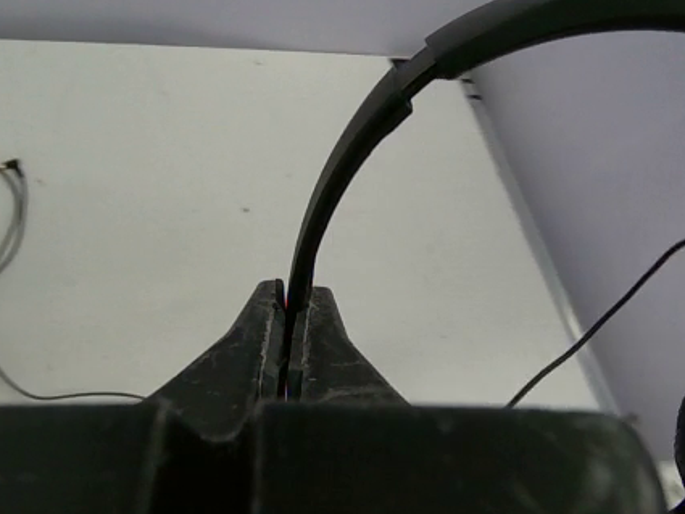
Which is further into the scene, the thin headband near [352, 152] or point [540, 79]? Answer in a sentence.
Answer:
Point [540, 79] is the more distant one.
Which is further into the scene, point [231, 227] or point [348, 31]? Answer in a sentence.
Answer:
Point [348, 31] is the more distant one.
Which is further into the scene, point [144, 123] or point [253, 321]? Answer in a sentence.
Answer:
Point [144, 123] is the more distant one.
